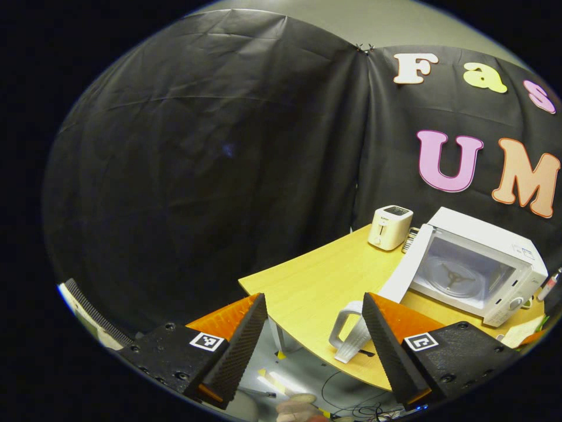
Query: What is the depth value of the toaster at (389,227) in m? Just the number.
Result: 0.630
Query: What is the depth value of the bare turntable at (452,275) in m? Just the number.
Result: 0.358
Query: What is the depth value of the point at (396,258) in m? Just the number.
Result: 0.610
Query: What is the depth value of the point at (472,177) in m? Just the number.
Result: 0.453
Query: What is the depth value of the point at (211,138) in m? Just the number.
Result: 0.553
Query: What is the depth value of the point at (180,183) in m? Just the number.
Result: 0.545
